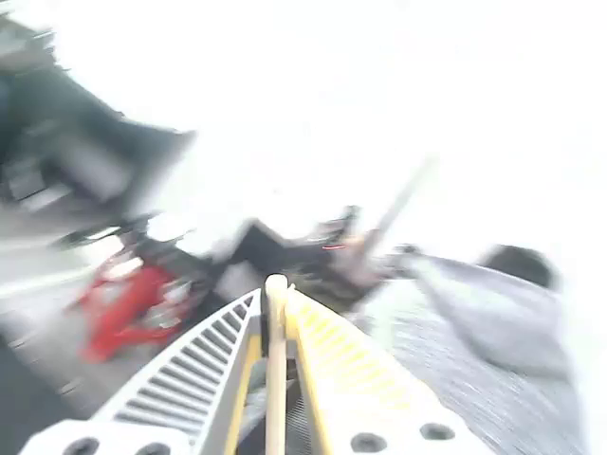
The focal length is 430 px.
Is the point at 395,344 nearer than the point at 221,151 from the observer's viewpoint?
Yes

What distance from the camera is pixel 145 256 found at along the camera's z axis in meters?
1.448

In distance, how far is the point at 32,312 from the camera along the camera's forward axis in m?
1.546

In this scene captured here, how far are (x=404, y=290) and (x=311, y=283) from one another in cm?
47.8

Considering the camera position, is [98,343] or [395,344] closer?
[395,344]

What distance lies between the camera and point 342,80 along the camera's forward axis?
207.3 cm

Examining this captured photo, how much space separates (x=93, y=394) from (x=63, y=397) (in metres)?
1.015

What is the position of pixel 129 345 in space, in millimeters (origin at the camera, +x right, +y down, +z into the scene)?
(-594, 445, 1570)

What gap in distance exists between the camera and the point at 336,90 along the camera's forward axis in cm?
208.8

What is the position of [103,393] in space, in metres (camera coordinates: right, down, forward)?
(-0.621, 0.561, 1.420)

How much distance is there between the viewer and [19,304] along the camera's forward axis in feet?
5.044

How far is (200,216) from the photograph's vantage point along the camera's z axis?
7.606 feet

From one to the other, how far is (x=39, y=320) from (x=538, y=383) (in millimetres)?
1537

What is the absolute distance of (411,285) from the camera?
2.775 ft

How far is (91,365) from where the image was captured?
1.489 metres

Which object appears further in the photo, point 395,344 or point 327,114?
point 327,114

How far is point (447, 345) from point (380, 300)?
171 millimetres
